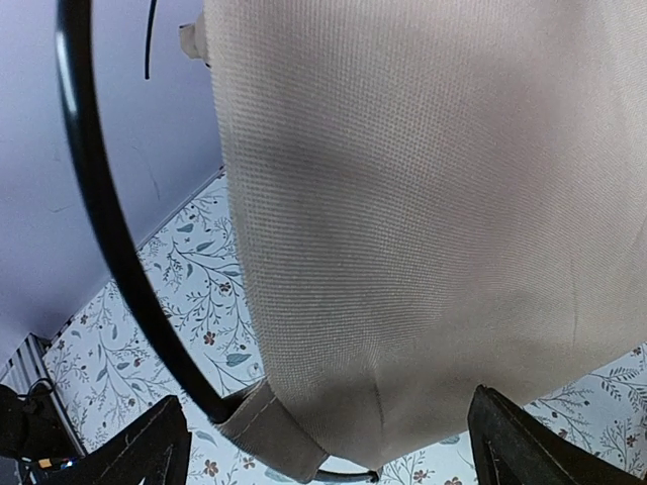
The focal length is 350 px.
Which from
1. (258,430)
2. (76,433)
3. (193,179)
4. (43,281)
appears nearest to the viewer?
(258,430)

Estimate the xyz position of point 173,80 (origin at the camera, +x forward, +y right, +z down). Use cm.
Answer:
(51.6, -26.5, -28.0)

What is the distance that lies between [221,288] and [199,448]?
214 mm

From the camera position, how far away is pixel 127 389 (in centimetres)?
37.7

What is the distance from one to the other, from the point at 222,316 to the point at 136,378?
0.15 m

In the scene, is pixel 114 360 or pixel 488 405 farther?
pixel 114 360

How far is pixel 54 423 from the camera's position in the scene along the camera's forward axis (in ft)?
1.10

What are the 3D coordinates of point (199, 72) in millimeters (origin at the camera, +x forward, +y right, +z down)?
(549, -229, -307)

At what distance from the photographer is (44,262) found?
45.2cm

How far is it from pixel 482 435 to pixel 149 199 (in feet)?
2.08

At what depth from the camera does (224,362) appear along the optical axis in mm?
387

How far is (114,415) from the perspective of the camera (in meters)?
0.35

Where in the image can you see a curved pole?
[102, 223]

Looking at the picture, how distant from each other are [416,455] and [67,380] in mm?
495

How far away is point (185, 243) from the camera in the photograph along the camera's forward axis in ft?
1.70

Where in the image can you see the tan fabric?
(404,202)

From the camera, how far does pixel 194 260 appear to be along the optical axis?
49.5 centimetres

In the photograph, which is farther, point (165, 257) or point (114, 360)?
point (165, 257)

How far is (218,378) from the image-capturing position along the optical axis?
1.230 ft
